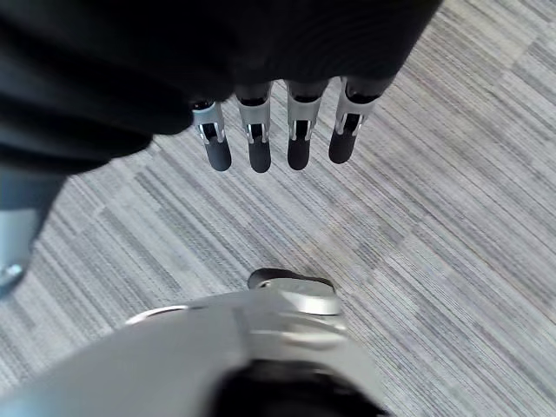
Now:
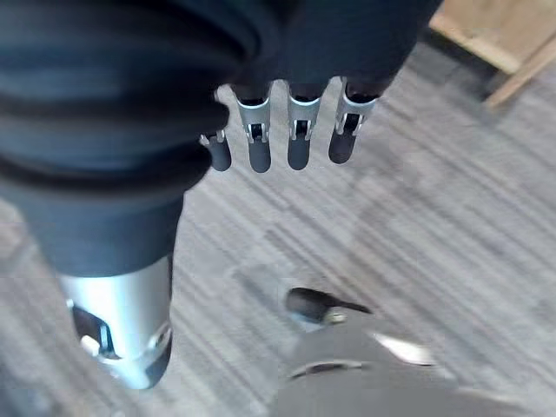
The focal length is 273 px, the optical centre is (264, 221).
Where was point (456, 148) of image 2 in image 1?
hidden
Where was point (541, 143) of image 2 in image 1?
[382, 107]
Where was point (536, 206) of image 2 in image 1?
[370, 163]
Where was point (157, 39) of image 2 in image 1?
on the gripper
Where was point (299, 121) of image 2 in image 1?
on the gripper
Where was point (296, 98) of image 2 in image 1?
on the gripper
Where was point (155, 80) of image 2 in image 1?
on the gripper
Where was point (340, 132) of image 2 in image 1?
on the gripper
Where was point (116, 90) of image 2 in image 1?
on the gripper
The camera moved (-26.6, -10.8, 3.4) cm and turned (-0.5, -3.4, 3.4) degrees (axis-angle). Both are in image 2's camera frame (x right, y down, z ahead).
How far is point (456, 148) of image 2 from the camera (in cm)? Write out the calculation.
Same point in image 1: hidden, so can't triangulate
Estimated depth ~ 54.6 cm
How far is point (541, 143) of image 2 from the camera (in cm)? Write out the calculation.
Same point in image 1: (382, 107)
Lens distortion: small
Without the rotation = (382, 107) rotated by (0.5, 3.4, -3.4) degrees = (395, 94)
Disparity in x = 395 - 541 = -146 px
Pixels from centre = 395 - 264 = 131 px
Depth = (focal length * move right - pixels from centre * move ahead) / disparity = (273 * (-26.6) - 131 * 3.4) / (-146) = (-7261.8 - 445.4) / (-146) = -7707.2 / (-146) = 52.8 cm
